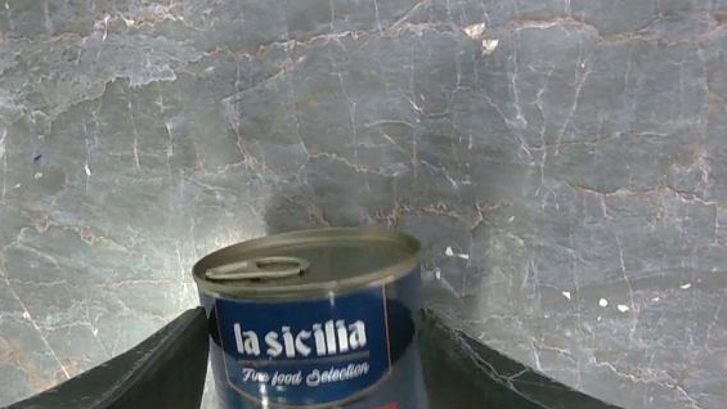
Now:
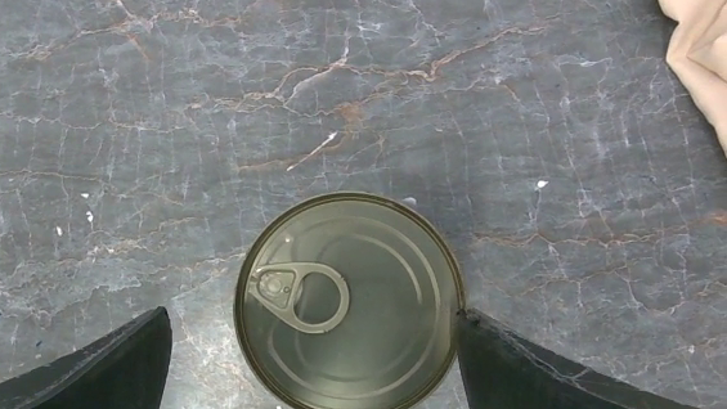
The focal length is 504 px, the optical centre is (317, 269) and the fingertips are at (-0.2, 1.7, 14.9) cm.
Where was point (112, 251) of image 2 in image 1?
[131, 23]
